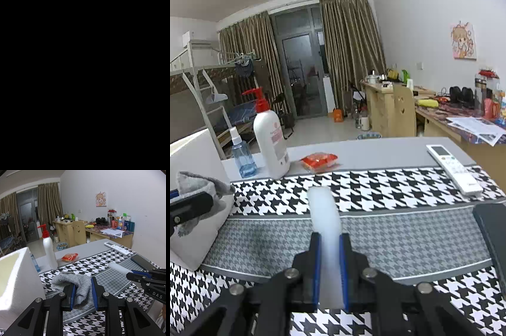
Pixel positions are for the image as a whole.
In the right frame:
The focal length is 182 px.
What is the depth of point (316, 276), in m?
0.08
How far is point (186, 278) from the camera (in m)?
0.20
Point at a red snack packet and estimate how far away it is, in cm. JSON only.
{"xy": [319, 161], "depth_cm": 37.2}
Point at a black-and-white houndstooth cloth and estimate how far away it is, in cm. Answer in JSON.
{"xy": [389, 191], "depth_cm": 30.2}
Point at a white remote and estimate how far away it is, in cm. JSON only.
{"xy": [454, 167], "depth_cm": 29.5}
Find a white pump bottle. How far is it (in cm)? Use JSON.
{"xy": [270, 144], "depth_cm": 33.9}
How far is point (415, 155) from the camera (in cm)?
38.9
